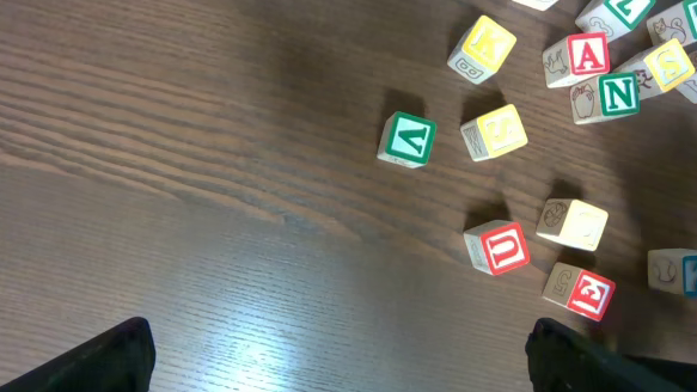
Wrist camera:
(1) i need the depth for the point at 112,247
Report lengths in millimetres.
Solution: approximately 274 mm
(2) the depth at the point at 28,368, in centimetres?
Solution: approximately 26.7 cm
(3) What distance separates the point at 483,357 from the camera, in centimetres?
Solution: approximately 30.1 cm
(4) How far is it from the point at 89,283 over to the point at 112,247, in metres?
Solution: approximately 0.031 m
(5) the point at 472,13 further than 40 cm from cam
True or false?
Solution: false
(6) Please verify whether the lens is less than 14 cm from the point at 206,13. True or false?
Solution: false
